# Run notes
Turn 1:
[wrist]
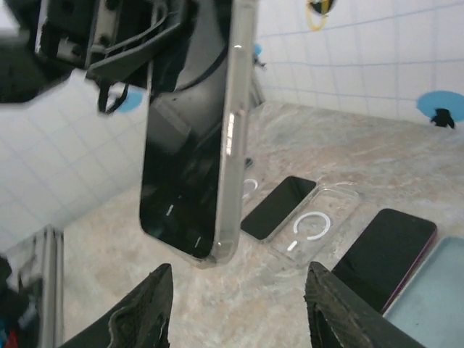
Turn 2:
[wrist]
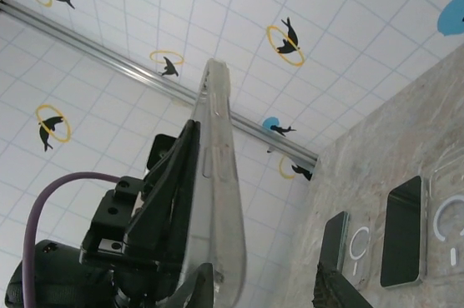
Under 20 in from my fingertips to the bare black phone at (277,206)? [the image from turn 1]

Yep.

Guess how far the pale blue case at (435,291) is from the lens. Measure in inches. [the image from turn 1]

About 11.5 in.

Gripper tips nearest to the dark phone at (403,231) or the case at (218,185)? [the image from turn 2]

My pick is the case.

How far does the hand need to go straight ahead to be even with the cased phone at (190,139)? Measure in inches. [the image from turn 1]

1.9 in or so.

